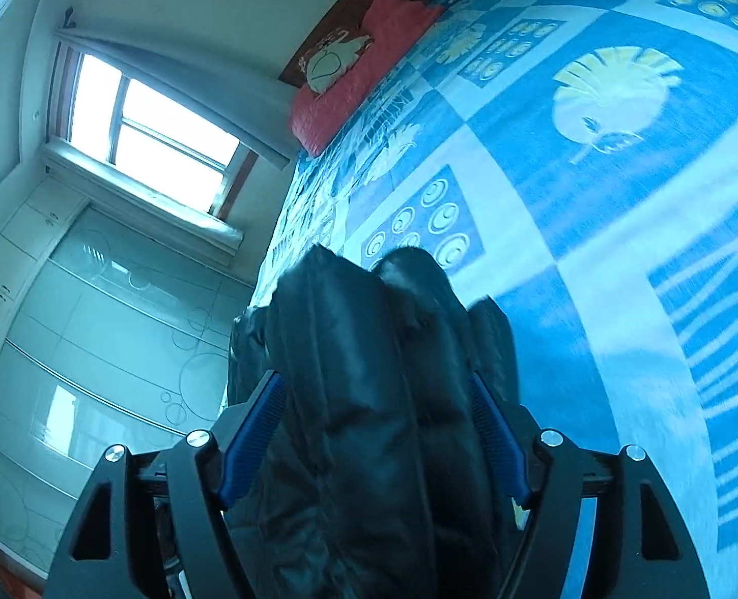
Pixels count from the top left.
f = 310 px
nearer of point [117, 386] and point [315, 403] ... point [315, 403]
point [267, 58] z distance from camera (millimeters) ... 1181
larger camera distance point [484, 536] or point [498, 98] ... point [498, 98]
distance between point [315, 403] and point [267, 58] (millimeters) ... 1726
